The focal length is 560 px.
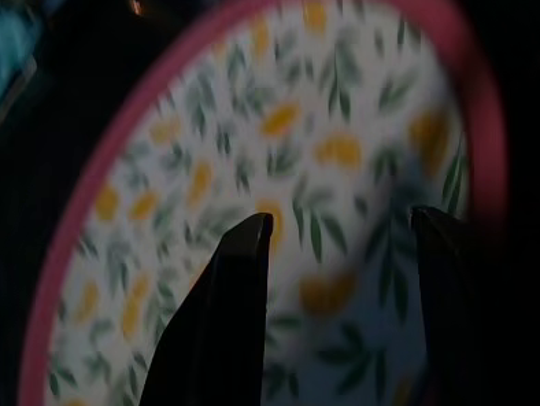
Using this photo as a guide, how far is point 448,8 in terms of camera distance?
5.71 inches

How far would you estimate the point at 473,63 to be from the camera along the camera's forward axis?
133 millimetres

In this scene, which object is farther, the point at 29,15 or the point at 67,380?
the point at 29,15

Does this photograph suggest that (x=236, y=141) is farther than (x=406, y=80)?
Yes

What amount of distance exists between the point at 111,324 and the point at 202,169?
0.07 metres

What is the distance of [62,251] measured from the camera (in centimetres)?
25.6

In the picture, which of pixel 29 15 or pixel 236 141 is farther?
pixel 29 15

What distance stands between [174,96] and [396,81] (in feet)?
0.39

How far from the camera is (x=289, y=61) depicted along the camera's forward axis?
20.0cm

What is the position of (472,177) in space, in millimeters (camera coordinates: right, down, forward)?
(46, -6, 124)

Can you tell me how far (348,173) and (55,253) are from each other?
0.16m

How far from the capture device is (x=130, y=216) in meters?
0.24

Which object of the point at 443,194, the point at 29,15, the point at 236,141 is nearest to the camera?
the point at 443,194

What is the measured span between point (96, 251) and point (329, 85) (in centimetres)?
12.8

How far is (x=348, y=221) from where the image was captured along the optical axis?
0.515 ft

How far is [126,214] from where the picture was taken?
24.1cm

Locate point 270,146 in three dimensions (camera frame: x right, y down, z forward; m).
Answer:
(0.000, -0.020, 0.193)

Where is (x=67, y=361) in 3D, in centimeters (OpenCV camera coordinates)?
(-7.9, 6.1, 22.6)

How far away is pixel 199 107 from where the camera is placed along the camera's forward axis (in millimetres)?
232

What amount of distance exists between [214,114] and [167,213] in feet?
0.14

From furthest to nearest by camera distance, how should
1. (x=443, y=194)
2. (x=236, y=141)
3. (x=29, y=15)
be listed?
(x=29, y=15)
(x=236, y=141)
(x=443, y=194)

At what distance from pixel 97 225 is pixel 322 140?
124mm

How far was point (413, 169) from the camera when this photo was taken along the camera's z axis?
0.476ft
